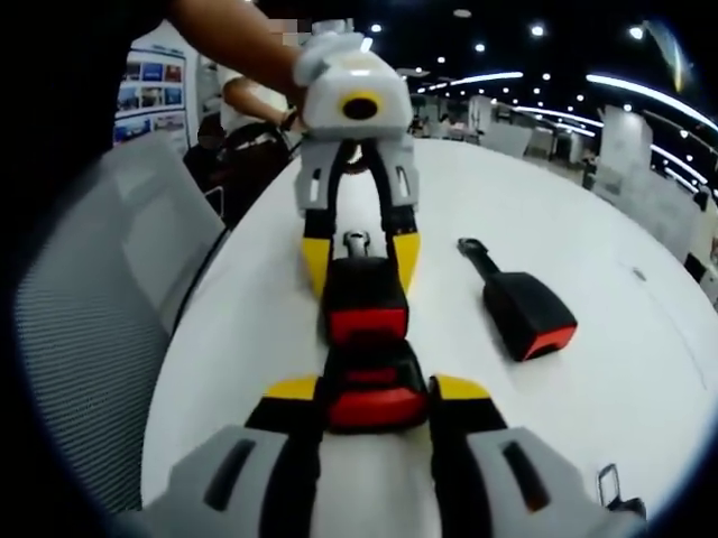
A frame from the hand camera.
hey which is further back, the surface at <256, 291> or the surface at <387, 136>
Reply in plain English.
The surface at <256, 291>, it's more distant.

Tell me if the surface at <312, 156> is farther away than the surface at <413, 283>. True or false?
false

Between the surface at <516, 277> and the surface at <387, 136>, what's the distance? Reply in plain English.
Around 0.146 m.

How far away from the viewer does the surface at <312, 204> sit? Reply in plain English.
The depth is 0.169 m.

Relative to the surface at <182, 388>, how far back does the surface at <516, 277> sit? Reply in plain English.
Around 0.047 m, I think.

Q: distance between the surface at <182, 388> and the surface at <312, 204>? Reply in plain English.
That's roughly 0.167 m.

